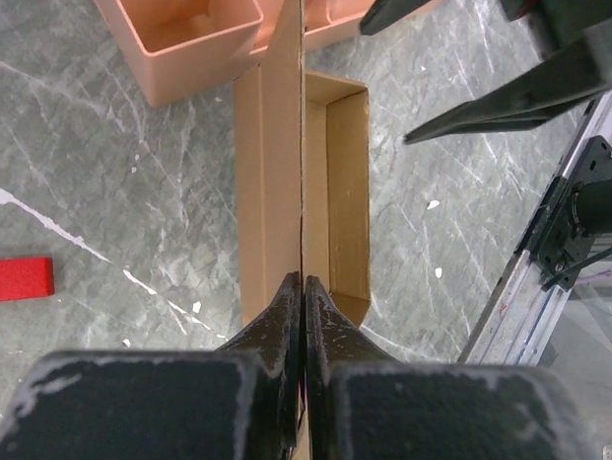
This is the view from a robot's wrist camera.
[INFO] foreground pick, pixel (109, 344) vs pixel (348, 36): pixel (109, 344)
[INFO] pixel (609, 134) distance to camera: 19.9 inches
[INFO] pixel (533, 133)/pixel (54, 310) farther from lens: pixel (533, 133)
[INFO] distance camera to pixel (331, 349): 3.2 inches
[INFO] depth reading for pixel (42, 314): 11.1 inches
